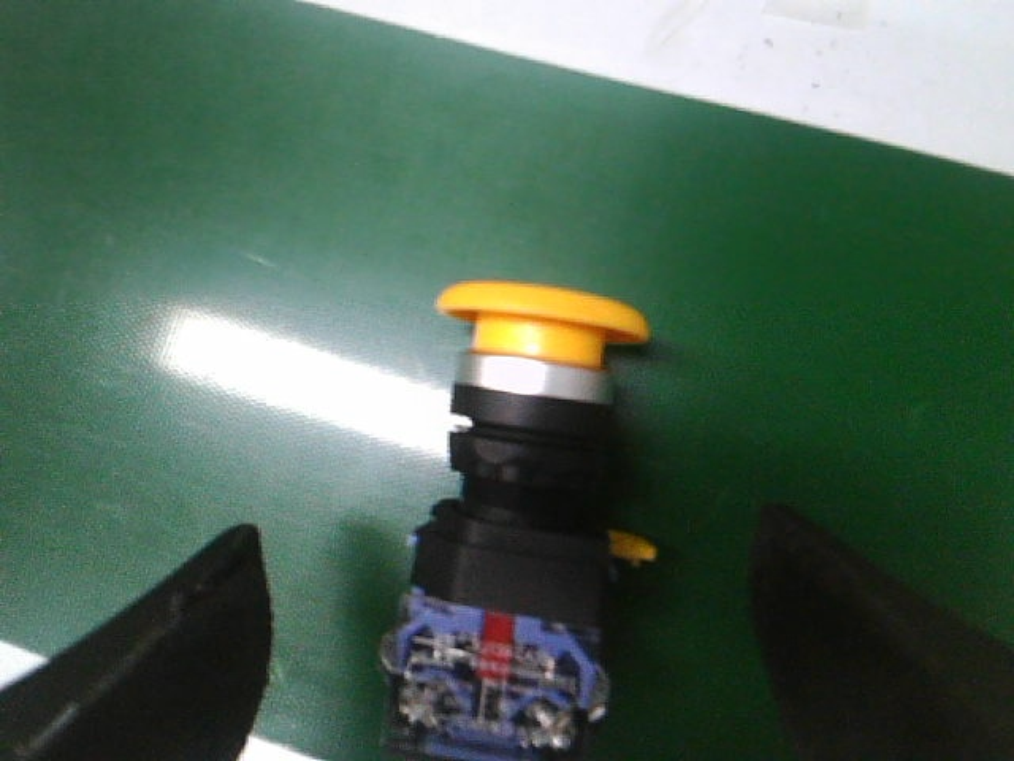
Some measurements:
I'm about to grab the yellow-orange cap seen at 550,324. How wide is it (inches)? 0.5
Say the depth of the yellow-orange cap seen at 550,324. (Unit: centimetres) 12.6
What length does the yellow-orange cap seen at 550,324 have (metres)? 0.038
